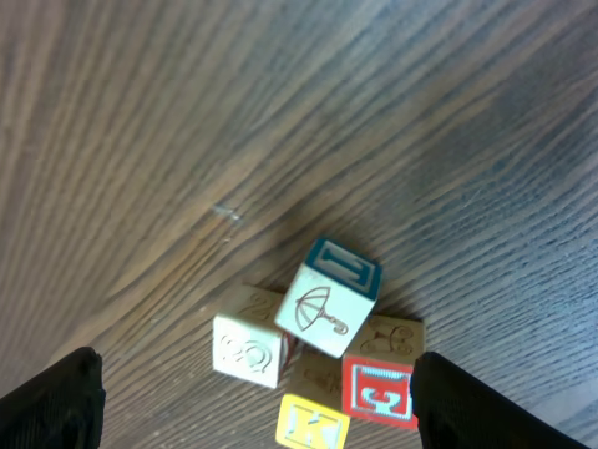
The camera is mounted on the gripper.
Measured across, the white cube near x=333, y=293 comes to 29 millimetres.
From the red-marked cube near x=388, y=344 to the white cube near x=333, y=293 it is 34 millimetres.
At its longest, the white cube near x=333, y=293 measures roughly 40 millimetres.
